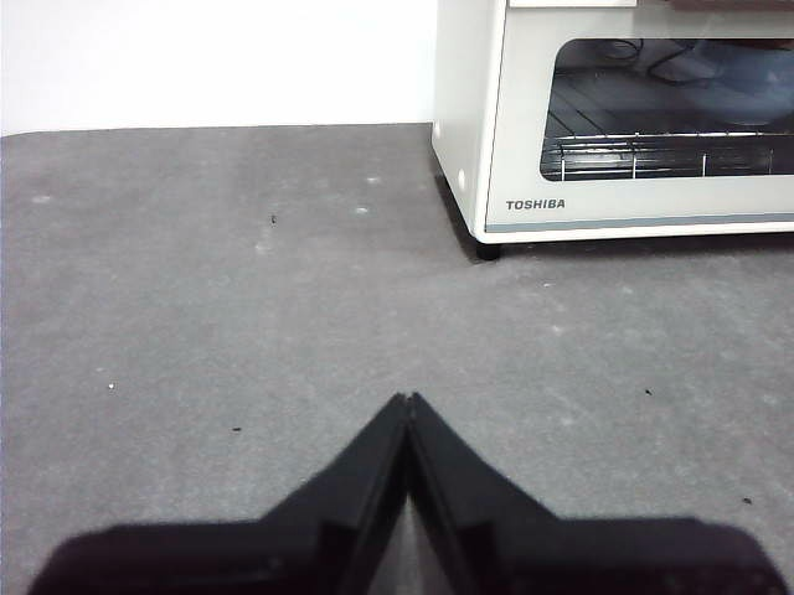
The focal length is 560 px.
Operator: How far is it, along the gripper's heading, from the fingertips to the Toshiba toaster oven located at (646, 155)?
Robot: 11.4 in in the pointing direction.
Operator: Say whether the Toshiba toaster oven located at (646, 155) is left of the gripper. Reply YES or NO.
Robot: NO
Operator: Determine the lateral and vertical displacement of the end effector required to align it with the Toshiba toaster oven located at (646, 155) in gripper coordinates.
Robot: It's 6.4 in to the right and 1.1 in up in the gripper's frame.
